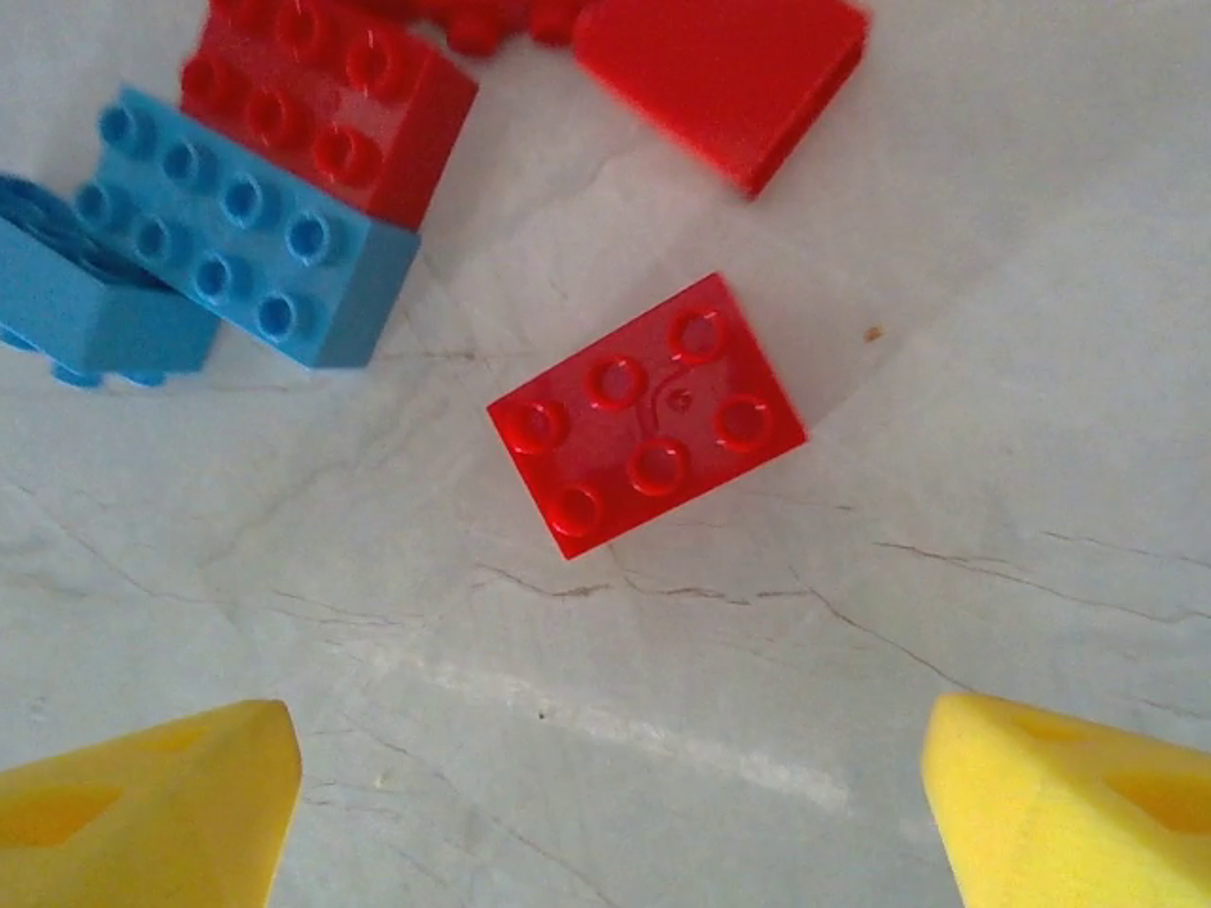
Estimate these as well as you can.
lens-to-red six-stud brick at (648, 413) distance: 5.0 inches.
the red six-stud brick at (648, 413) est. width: 1.2 inches.
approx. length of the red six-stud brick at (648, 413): 1.8 inches.
